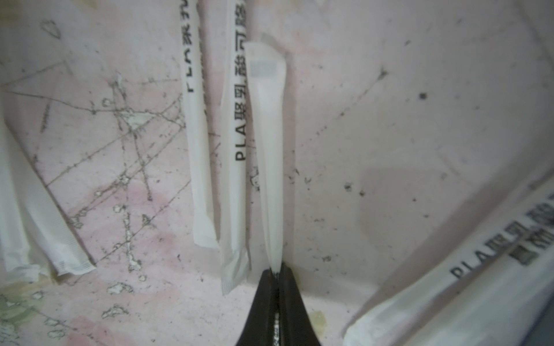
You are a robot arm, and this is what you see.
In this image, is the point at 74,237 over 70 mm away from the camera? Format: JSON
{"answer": true}
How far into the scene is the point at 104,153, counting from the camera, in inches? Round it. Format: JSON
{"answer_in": 4}
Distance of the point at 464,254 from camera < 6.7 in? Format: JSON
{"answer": true}
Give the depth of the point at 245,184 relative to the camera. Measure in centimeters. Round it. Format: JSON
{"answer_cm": 9}
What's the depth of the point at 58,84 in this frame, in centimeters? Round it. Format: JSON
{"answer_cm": 9}
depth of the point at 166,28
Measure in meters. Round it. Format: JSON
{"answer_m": 0.08}
